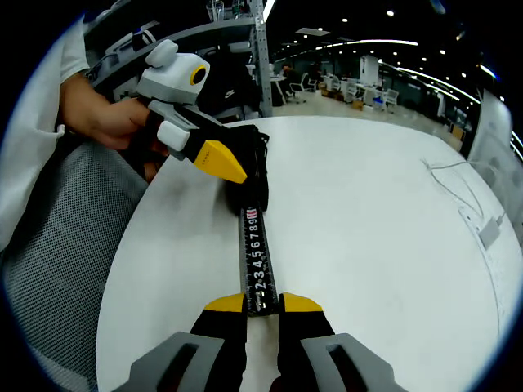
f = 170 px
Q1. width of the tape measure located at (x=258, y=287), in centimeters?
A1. The tape measure located at (x=258, y=287) measures 2.2 cm across.

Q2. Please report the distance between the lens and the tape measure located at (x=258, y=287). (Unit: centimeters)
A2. The depth of the tape measure located at (x=258, y=287) is 11.4 cm.

